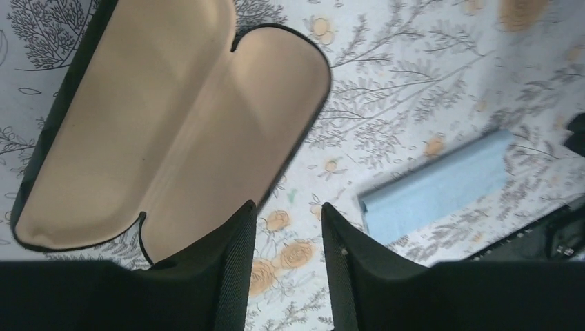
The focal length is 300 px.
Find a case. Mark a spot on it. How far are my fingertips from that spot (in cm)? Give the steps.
Where the fingertips would meet: pixel (289, 206), depth ≈ 14.9 cm
Case: pixel (187, 106), depth ≈ 16.9 cm
Forward = object depth − fingertip depth = 16.9 − 14.9 = 2.0 cm
Right of the fingertips ≈ -5.9 cm
Down from the fingertips ≈ -5.4 cm
Total distance = √(forward² + right² + down²) = √(2.0² + (-5.9)² + (-5.4)²) = 8.2 cm
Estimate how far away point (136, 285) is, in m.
0.041
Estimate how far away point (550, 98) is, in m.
0.253
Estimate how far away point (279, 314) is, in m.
0.269
